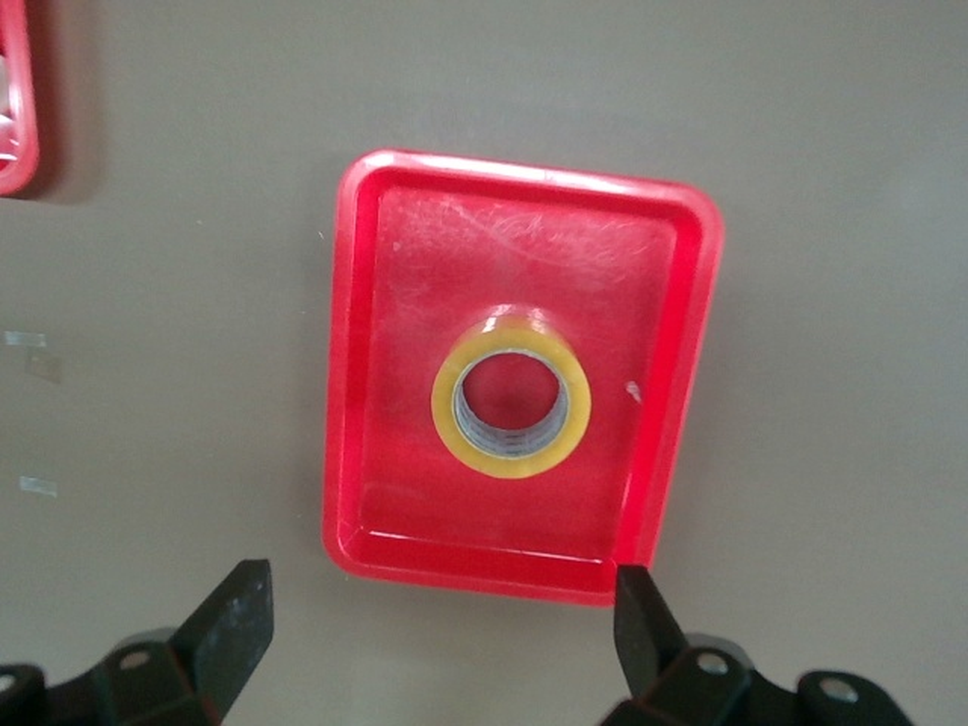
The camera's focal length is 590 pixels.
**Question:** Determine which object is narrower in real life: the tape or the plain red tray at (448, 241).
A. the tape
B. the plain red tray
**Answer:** A

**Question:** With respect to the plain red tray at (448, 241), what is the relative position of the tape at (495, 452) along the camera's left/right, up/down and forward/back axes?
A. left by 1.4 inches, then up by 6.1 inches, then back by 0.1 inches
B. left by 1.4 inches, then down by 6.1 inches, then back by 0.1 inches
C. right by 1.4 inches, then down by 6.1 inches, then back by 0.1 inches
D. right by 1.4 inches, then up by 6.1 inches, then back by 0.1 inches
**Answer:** C

